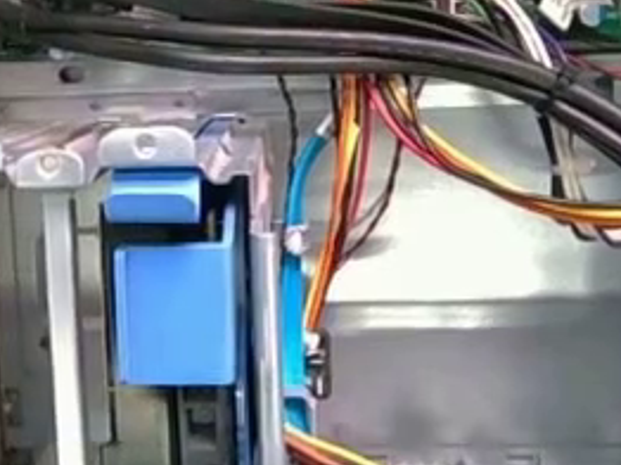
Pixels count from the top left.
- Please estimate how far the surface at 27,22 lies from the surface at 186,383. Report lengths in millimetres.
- 124 millimetres
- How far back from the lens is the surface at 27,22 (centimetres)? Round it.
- 25 centimetres
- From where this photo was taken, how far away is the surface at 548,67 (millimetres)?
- 245 millimetres
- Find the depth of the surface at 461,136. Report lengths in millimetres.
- 327 millimetres
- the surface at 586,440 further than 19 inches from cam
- no
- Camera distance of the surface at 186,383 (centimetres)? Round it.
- 17 centimetres
